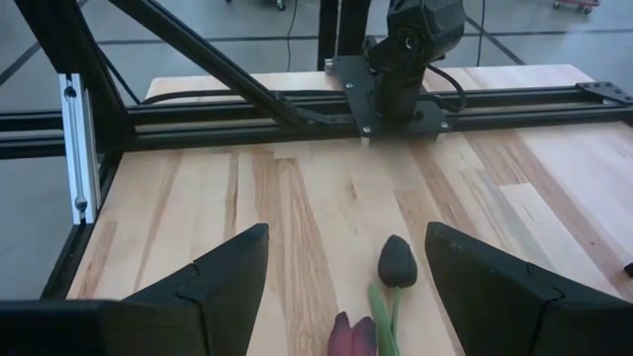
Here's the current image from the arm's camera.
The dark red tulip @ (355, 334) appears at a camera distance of 25 cm.
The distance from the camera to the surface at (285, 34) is 263 cm.
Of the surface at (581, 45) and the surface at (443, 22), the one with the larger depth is the surface at (581, 45).
